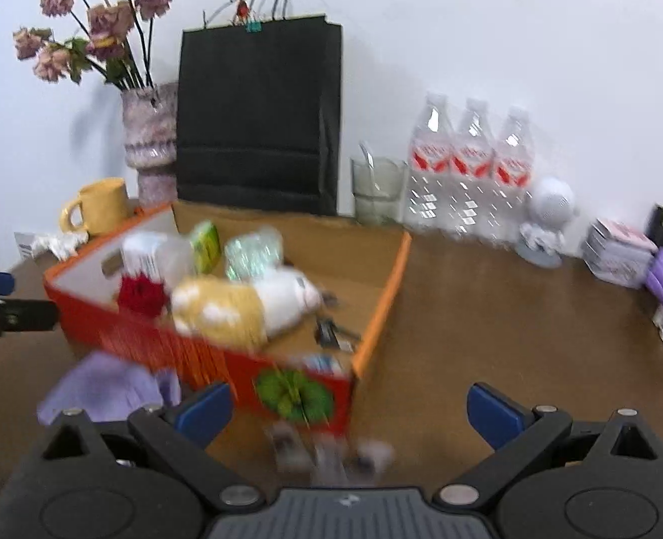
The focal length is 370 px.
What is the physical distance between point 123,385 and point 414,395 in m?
0.240

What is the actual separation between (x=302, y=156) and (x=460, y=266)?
0.889 ft

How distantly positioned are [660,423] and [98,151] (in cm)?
112.9

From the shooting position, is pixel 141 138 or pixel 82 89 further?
pixel 82 89

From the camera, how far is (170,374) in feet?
0.807

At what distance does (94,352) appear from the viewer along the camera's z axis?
1.025 feet

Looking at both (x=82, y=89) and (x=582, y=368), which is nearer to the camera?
(x=582, y=368)

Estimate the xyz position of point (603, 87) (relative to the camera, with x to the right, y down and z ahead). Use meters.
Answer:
(0.424, -0.303, 0.425)

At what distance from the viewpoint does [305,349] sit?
1.084 feet

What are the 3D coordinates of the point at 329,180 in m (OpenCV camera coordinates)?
(-0.004, -0.139, 0.571)

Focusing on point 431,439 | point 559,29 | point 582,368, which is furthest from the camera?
point 559,29

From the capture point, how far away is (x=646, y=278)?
15.49 inches

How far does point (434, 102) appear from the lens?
500 mm

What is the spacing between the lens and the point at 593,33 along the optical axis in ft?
1.279

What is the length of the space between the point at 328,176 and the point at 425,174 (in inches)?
5.73

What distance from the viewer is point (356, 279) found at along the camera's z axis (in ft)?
1.464

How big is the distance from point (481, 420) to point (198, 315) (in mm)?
247

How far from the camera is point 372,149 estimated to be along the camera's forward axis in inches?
23.69

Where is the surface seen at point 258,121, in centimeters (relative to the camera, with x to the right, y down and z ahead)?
(-10.8, -21.7, 51.2)

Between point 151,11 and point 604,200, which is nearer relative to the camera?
point 151,11

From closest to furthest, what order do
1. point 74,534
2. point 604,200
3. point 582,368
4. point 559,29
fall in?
1. point 74,534
2. point 582,368
3. point 559,29
4. point 604,200

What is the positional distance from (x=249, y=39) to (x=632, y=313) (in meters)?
0.678

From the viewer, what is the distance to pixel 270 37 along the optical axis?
0.455m
